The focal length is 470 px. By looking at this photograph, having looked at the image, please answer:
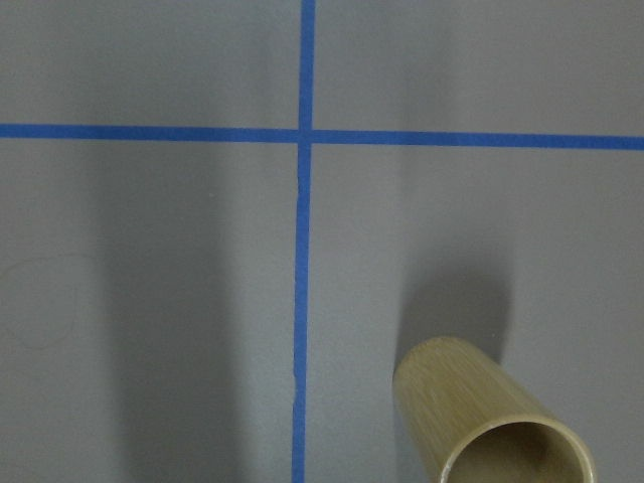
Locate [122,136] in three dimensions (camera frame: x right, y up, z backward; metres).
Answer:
(-0.145, 0.075, -0.335)

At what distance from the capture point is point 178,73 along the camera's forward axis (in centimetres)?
33.1

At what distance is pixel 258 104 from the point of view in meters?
0.335

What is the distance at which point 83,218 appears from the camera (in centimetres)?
34.1

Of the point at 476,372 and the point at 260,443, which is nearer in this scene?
the point at 476,372

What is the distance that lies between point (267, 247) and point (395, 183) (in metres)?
0.107

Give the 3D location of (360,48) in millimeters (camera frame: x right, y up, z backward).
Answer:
(27, 137, -333)

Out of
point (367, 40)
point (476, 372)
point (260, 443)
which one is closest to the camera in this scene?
point (476, 372)

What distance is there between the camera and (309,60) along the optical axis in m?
0.333

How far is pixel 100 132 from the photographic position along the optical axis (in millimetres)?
334

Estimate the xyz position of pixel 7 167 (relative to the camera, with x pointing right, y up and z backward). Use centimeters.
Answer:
(-22.8, 5.2, -33.5)

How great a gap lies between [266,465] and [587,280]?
28.9 cm

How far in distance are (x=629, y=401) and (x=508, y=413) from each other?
0.206 meters

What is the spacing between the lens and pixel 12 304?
1.138 ft

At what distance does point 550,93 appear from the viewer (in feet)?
1.116

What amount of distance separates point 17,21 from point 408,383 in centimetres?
37.2

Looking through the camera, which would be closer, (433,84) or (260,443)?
(433,84)

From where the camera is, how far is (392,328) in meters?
0.358

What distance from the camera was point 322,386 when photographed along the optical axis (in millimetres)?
362

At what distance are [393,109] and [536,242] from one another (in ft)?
0.484

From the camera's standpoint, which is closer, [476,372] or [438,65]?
[476,372]

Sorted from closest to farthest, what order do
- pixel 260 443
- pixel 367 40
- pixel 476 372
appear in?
pixel 476 372, pixel 367 40, pixel 260 443

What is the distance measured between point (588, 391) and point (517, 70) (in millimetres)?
255
